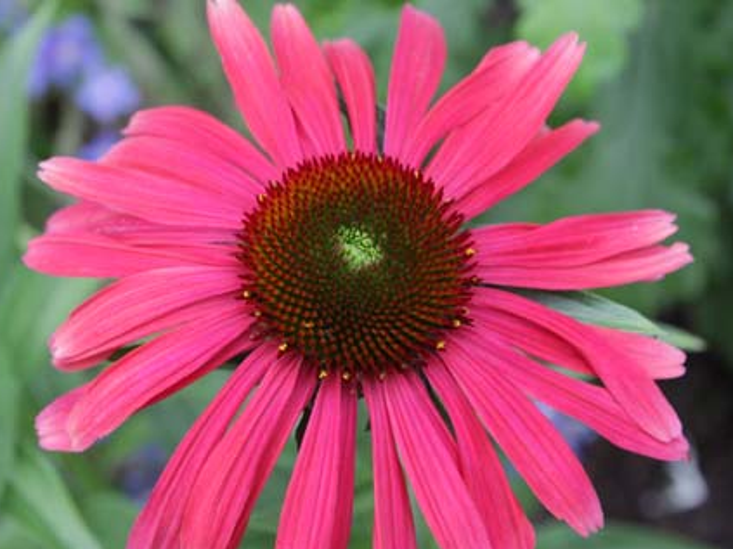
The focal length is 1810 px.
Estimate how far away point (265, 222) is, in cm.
25.6
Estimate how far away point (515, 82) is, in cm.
25.5
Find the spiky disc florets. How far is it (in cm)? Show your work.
Position in the image: (356, 264)
Edge pixels: (250, 213), (461, 312)
Apparent size = √((461 − 250)² + (312 − 213)²) = 233 px
Physical size ≈ 3.3 cm
Distance from the camera = focal length × physical size / apparent size = 1810 × 3.3 / 233 = 25.6 cm
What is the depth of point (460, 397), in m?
0.249
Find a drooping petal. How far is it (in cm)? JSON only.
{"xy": [317, 504], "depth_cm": 23.8}
